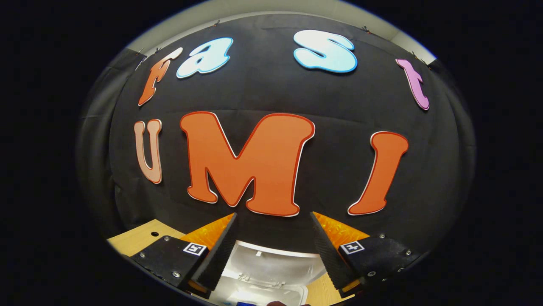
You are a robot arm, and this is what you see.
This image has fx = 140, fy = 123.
[request] Find the depth of the point at (314, 117). Report lengths in centimetres.
[reply] Around 27.6 cm.
[request] Is the point at (361, 180) nearer the camera than the point at (168, 165) is? (Y/N)
[reply] Y.
[request] Not the pixel distance, the real one: how far is the point at (257, 94) from the point at (363, 228) (centimetres)?
[reply] Estimated: 57.5 cm.
